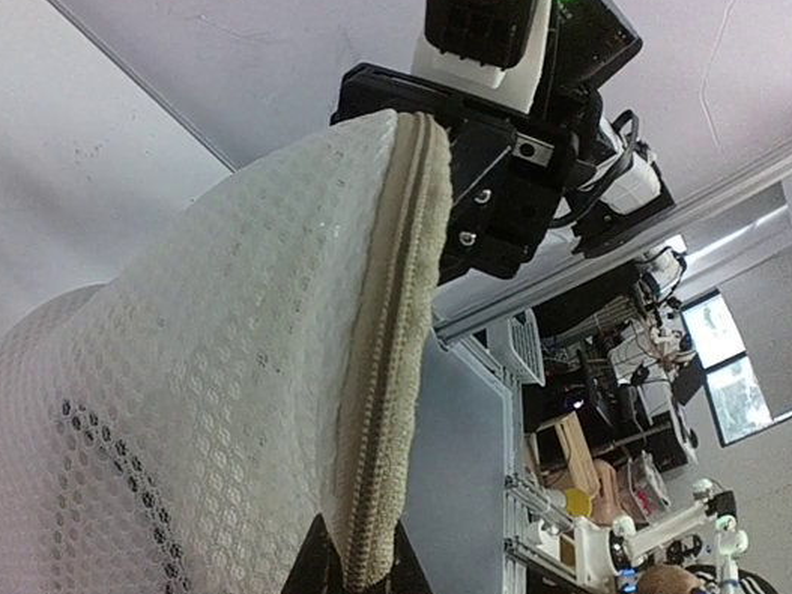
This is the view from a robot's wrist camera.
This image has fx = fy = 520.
Report the horizontal and vertical correction that brings the gripper in line with the zip at (x=382, y=370). Give it in millimeters. Use signs: + is right and up. (+4, +39)
